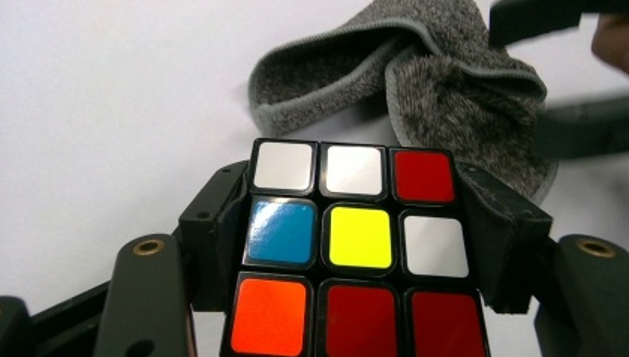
the depth at the surface at <74, 285>?
a: 24.2 centimeters
b: 14.3 centimeters
c: 41.2 centimeters
d: 70.0 centimeters
Answer:
b
Tell me how far into the scene the surface at <184, 18> sits, measured from the camera.
a: 26.4 centimeters
b: 43.0 centimeters
c: 113.8 centimeters
d: 69.9 centimeters
Answer:
a
The surface at <472, 309> to the surface at <74, 285>, how far?
a: 3.3 centimeters
b: 7.3 centimeters
c: 16.0 centimeters
Answer:
c
What's the camera depth reading for the surface at <444, 41>?
a: 18.8 centimeters
b: 8.7 centimeters
Answer:
a
When you look at this photo, can you tell me which of the two, the surface at <472, 309> or the surface at <423, 27>, is positioned farther away from the camera that took it?
a: the surface at <423, 27>
b: the surface at <472, 309>
Answer:
a
Looking at this photo, what's the depth of the surface at <451, 338>?
a: 9.9 centimeters
b: 6.2 centimeters
Answer:
b
